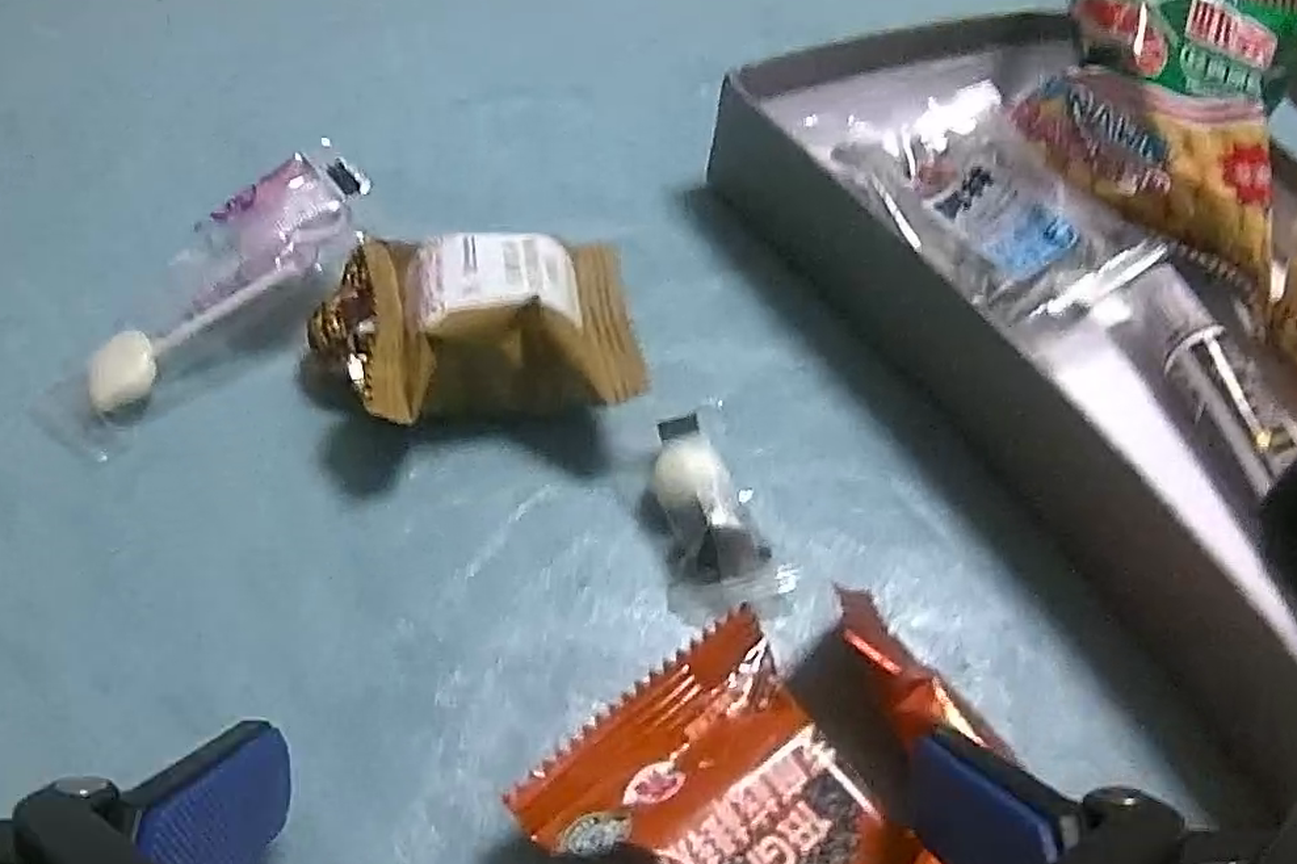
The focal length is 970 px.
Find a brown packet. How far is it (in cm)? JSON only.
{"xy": [460, 324], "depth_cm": 20.6}
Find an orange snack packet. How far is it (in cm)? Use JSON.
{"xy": [708, 770], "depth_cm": 15.3}
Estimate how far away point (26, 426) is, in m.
0.223
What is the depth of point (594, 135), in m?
0.303
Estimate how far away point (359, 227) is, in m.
0.270
